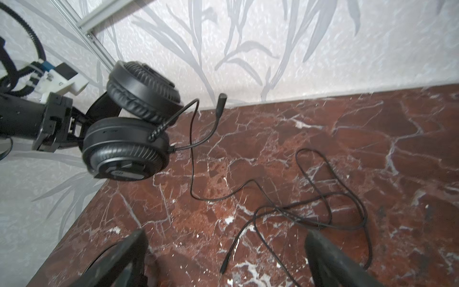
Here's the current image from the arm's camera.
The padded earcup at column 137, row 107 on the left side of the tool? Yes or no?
yes
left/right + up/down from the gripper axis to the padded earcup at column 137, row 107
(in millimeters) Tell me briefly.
Shift 102mm left and 37mm up.
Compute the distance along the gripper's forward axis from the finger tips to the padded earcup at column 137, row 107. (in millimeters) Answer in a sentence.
The along-axis distance from the fingertips to the padded earcup at column 137, row 107 works out to 135mm.
